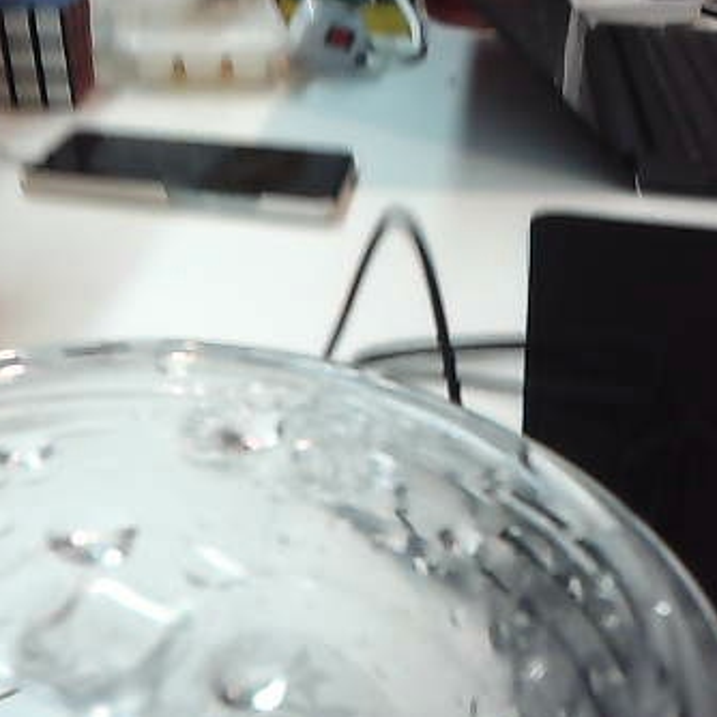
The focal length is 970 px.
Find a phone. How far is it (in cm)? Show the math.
Position in the image: (129, 166)
Opposite edges: (42, 162), (352, 186)
Size in the image = √((352 − 42)² + (186 − 162)²) = 311 px
True size ≈ 15.9 cm
Distance = focal length × true size ÷ size in the image = 970 × 15.9 ÷ 311 = 49.6 cm
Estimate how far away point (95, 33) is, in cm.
61.7
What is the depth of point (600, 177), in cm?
51.9
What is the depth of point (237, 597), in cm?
26.6
